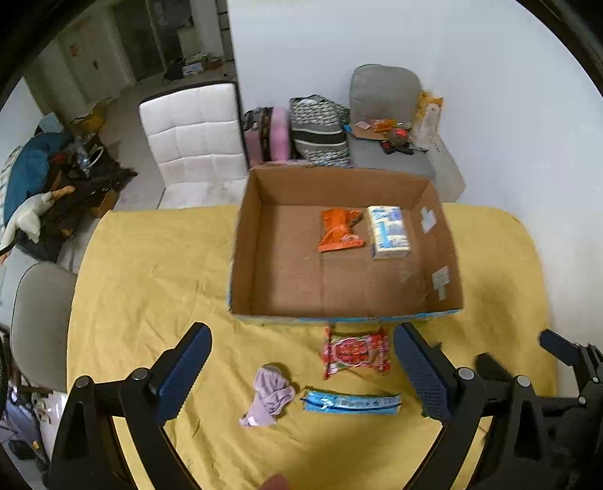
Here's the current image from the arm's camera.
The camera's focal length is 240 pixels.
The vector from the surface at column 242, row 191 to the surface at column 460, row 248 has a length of 71.1 cm.
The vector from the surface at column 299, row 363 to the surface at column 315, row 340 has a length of 4.2 cm.
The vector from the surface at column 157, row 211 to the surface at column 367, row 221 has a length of 43.8 cm.
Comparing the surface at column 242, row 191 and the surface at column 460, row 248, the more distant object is the surface at column 242, row 191.
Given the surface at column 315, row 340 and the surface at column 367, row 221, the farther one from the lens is the surface at column 367, row 221.
